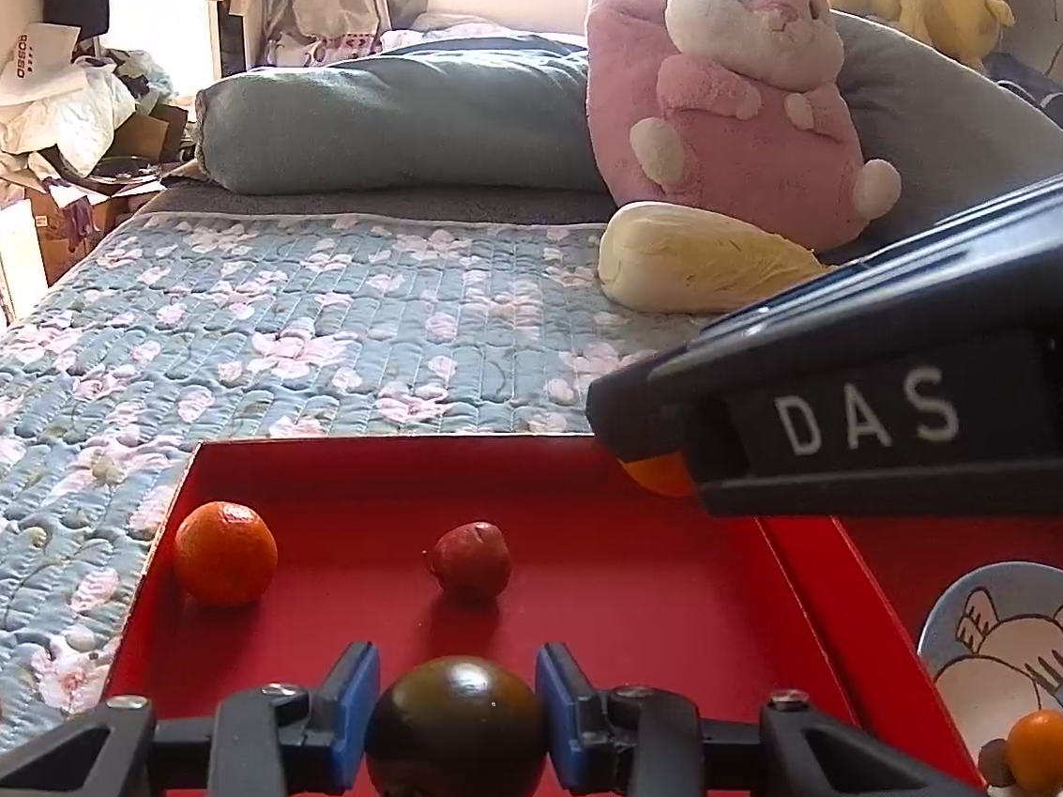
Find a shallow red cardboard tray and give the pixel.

(646, 600)

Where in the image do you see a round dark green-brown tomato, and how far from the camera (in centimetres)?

(454, 744), 11.9 cm

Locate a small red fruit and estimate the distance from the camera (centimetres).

(472, 560), 26.7 cm

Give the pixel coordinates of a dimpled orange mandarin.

(225, 552)

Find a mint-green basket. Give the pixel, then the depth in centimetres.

mint-green basket not visible

